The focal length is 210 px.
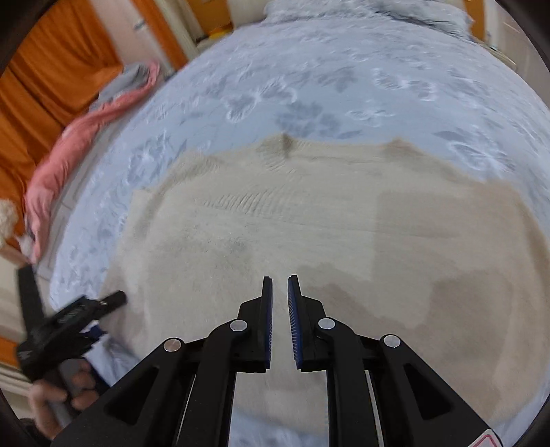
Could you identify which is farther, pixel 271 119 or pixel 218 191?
pixel 271 119

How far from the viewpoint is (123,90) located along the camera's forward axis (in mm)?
994

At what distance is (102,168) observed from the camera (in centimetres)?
42.6

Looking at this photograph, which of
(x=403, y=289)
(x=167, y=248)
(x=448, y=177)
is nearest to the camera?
(x=403, y=289)

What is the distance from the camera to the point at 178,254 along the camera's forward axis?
0.667ft

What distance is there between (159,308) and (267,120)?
0.277 m

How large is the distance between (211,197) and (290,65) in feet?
1.217

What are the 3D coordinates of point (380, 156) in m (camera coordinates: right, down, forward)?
(0.102, -0.072, 0.183)

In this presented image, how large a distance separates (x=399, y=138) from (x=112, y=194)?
1.624 feet

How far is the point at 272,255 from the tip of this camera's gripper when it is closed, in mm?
47

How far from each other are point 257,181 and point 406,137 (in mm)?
186

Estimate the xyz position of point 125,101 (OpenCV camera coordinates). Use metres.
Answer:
(-1.063, -0.905, 1.002)

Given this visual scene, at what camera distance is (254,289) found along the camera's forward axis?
0.165 meters

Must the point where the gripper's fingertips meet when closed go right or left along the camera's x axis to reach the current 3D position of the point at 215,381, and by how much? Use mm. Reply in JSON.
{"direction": "left", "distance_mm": 20}

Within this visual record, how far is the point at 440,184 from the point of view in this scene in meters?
0.150

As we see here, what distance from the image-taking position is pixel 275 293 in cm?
15.8

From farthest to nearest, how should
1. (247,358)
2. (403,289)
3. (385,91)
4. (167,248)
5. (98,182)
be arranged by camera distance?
(98,182) > (385,91) > (167,248) > (403,289) > (247,358)

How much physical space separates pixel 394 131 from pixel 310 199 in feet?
0.495

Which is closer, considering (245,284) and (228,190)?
(245,284)

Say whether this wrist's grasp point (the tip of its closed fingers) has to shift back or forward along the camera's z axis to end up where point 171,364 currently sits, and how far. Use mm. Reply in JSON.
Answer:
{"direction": "back", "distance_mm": 72}

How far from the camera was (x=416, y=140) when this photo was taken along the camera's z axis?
197 millimetres

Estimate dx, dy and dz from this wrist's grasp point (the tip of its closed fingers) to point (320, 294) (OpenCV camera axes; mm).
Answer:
(31, 9, 17)

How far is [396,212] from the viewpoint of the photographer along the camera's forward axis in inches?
6.05

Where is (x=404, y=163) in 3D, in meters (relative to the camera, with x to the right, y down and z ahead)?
(0.123, -0.064, 0.171)

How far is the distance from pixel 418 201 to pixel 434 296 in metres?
0.080

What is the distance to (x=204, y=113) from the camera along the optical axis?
0.345 m

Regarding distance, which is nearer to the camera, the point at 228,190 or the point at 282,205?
the point at 282,205
